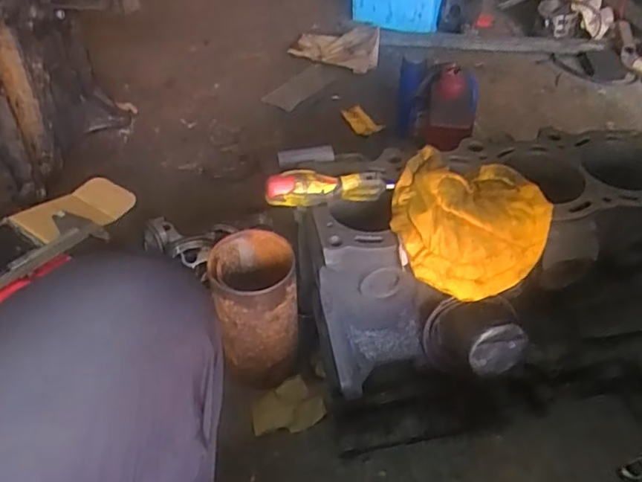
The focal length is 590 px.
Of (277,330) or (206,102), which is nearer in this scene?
(277,330)

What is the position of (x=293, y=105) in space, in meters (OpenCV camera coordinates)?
(-0.057, -0.278, 1.217)

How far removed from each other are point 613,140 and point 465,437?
14.93 inches

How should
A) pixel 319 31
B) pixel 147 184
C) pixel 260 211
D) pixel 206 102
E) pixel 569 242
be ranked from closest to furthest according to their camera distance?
pixel 569 242
pixel 260 211
pixel 147 184
pixel 206 102
pixel 319 31

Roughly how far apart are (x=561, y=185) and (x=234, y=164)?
0.60 meters

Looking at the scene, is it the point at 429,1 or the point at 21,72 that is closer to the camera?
the point at 21,72

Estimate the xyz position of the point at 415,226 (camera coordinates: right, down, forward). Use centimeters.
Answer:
(8.9, -1.4, 55.6)

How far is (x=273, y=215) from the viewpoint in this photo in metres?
0.98

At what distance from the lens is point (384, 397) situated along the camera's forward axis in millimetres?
674

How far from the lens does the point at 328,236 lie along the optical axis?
570 mm

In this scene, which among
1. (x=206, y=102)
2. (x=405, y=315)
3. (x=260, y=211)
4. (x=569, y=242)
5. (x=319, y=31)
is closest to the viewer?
(x=569, y=242)

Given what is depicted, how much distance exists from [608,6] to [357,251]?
3.626 feet

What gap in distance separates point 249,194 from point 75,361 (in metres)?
0.71

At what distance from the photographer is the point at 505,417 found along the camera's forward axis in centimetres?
71.7

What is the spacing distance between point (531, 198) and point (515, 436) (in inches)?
11.88

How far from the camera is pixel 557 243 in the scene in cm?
57.7

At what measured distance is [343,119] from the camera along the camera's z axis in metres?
1.15

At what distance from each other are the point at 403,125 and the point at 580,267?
0.48 meters

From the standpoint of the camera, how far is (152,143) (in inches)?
46.07

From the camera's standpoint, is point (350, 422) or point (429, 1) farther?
point (429, 1)

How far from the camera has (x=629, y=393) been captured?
72.7cm

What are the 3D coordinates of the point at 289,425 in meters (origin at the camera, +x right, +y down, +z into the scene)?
(-0.038, 0.221, 0.710)

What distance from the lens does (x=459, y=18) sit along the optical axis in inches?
51.99
